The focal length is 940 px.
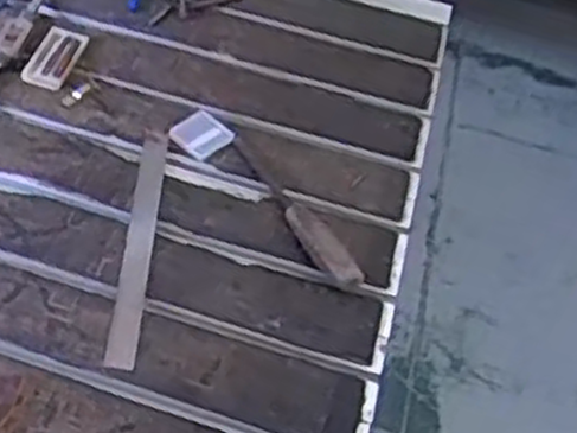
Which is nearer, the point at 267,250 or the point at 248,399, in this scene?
the point at 248,399

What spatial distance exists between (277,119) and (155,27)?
0.206m

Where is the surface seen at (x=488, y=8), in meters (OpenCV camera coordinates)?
(0.487, -0.517, 2.522)

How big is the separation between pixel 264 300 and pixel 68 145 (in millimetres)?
282

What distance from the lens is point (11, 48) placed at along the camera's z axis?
1091mm

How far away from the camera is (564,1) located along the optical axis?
8.097ft

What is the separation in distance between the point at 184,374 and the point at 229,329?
7.0 centimetres

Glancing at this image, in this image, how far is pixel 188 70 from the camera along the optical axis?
114.9 cm

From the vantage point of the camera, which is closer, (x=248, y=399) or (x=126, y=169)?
(x=248, y=399)

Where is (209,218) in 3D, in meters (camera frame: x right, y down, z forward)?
(-0.085, 0.002, 1.006)

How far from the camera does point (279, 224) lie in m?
0.996

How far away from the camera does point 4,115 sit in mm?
1026

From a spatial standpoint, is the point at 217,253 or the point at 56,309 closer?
the point at 56,309

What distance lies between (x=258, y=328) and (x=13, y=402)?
0.246m

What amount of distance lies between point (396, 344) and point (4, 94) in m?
1.067

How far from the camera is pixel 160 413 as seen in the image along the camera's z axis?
82.4 cm

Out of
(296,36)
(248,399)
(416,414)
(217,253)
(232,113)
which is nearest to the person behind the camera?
(248,399)

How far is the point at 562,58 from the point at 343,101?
1.549m

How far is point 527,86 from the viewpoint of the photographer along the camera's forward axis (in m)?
2.598

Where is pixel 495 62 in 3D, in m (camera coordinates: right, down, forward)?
(0.532, -0.403, 2.652)

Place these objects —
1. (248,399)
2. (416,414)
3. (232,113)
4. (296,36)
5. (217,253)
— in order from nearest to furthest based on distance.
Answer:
(248,399)
(217,253)
(232,113)
(296,36)
(416,414)

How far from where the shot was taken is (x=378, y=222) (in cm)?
102.8

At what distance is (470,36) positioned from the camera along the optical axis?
8.510 ft
